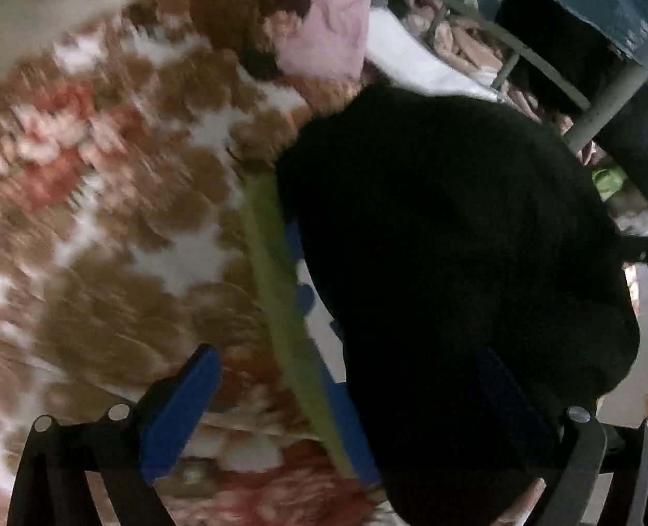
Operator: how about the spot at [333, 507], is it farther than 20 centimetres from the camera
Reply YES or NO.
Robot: YES
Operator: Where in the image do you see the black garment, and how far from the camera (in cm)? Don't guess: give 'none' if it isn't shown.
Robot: [452, 280], 13.4 centimetres
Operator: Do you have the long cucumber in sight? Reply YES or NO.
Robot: NO
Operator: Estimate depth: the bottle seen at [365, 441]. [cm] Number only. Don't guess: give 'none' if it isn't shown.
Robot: none
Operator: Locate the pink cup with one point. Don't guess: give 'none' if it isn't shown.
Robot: none
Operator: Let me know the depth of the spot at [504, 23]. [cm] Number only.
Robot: 50.3
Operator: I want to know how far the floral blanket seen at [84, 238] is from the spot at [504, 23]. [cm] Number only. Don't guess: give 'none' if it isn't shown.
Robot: 93.7
